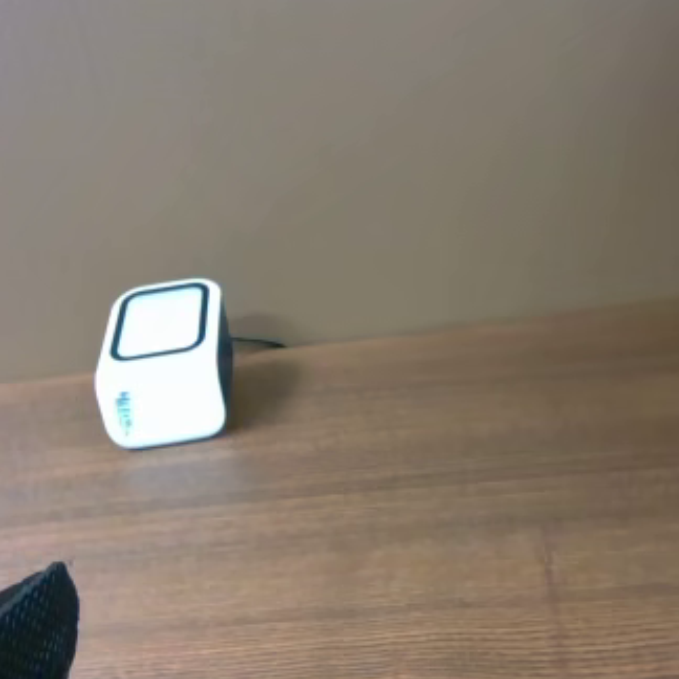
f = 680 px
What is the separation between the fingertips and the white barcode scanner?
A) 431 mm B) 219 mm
A
